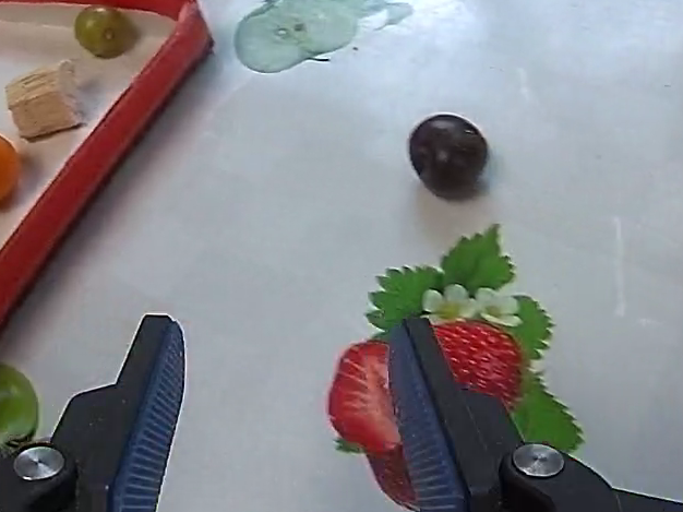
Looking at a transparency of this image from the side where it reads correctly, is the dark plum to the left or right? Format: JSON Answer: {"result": "right"}
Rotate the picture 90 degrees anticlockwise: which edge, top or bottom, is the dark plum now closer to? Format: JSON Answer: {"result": "top"}
